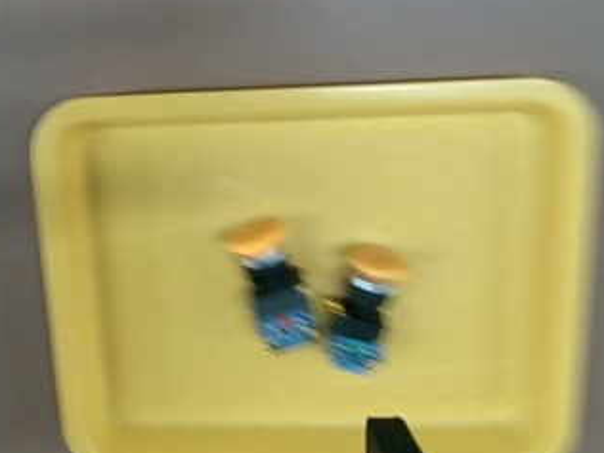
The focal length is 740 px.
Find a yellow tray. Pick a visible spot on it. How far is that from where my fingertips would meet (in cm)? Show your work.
Where the fingertips would meet: at (148, 432), depth ≈ 16.4 cm
Yellow tray: at (463, 174), depth ≈ 46.3 cm
Ahead = object depth - fingertip depth = 46.3 - 16.4 = 29.9 cm
Right of the fingertips ≈ 17.8 cm
Down from the fingertips ≈ -5.3 cm
Straight-line distance = √(ahead² + right² + down²) = √(29.9² + 17.8² + (-5.3)²) = 35.2 cm
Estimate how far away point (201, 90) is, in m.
0.47
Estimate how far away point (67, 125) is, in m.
0.45
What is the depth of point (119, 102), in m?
0.45
